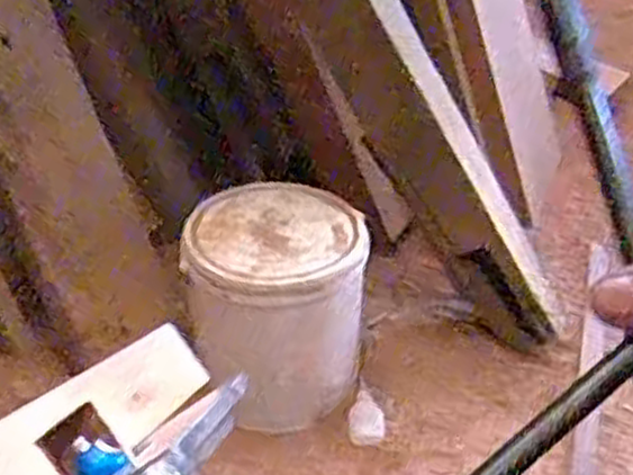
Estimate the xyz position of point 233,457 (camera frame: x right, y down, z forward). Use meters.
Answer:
(-0.082, 0.216, 0.858)

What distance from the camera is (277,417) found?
0.907 metres

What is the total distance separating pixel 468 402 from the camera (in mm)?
962

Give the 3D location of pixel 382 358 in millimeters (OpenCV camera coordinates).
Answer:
(74, 135, 974)

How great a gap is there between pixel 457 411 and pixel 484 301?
135 millimetres

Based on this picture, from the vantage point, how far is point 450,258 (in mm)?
1000

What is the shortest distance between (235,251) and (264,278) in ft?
0.147

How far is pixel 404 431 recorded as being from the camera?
2.977 feet

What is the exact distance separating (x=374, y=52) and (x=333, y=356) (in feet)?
1.063

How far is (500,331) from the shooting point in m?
1.022

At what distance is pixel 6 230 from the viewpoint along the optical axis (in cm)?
93.6

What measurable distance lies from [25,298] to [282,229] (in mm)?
302

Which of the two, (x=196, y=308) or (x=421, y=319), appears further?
(x=421, y=319)

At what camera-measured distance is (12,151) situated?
910mm

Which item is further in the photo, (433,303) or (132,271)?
(433,303)

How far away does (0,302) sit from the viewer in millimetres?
950

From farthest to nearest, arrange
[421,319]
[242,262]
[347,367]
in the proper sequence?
[421,319] → [347,367] → [242,262]

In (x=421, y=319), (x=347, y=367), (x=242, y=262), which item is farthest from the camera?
(x=421, y=319)

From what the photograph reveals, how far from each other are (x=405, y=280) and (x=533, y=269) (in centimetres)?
17.6

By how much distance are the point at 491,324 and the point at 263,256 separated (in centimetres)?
32.7

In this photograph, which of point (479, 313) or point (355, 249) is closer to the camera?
point (355, 249)

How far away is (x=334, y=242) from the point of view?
0.847 meters

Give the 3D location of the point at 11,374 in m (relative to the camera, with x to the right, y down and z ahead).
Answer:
(-0.334, 0.150, 0.961)
